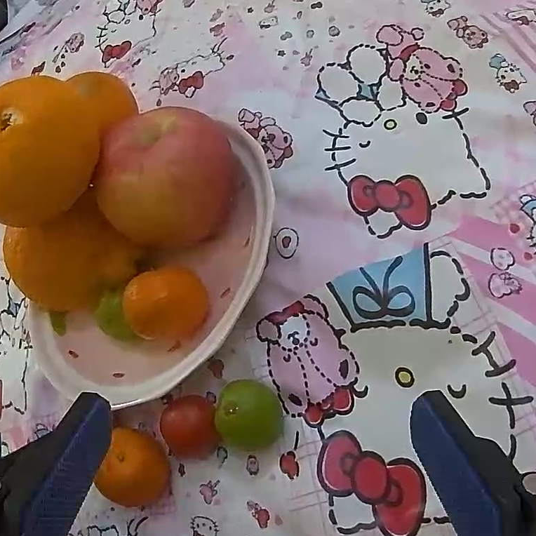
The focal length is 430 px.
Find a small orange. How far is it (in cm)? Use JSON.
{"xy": [166, 300], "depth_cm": 21.7}
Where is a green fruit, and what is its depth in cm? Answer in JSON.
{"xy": [248, 408], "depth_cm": 19.0}
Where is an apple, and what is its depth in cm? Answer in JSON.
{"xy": [166, 170], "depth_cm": 20.6}
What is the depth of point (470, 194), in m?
0.190
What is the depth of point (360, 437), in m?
0.183
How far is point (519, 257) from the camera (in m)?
0.167
